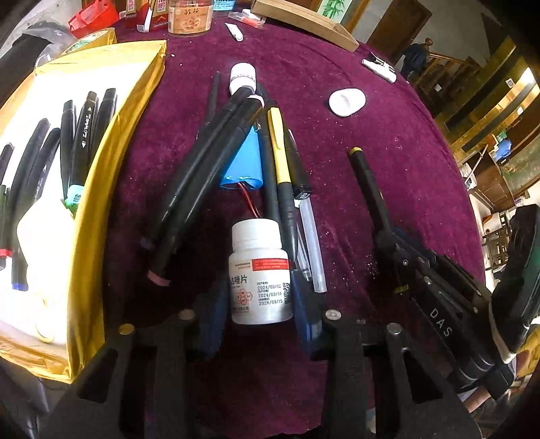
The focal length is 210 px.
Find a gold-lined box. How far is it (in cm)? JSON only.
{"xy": [101, 203], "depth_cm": 9.6}
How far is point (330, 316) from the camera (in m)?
0.075
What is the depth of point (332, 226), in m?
0.160
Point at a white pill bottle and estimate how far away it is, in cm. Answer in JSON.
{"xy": [259, 274], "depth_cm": 10.0}
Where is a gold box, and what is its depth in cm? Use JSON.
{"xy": [87, 236], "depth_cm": 8.1}
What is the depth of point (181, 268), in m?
0.121
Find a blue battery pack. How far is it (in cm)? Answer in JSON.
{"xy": [244, 162], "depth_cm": 14.1}
